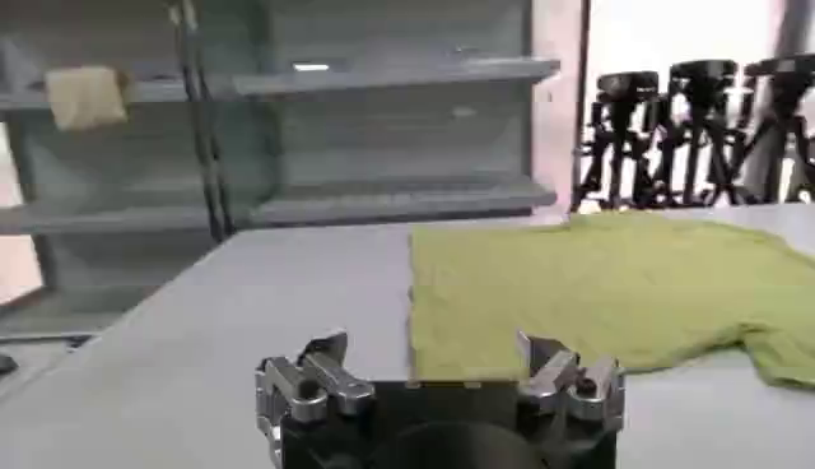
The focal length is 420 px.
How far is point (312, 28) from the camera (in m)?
1.442
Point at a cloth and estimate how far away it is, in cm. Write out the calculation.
Pixel: (83, 88)
Edges: (50, 103), (121, 90)
Span in the image = sqrt((121 - 50)**2 + (103 - 90)**2) = 72 px
Physical span ~ 19.8 cm
Distance from the camera = focal length * physical span / span in the image = 420 * 19.8 / 72 = 115.5 cm
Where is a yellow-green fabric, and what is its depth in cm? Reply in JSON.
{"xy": [652, 288], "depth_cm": 46.2}
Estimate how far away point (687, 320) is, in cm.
39.2
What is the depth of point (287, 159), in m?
1.544
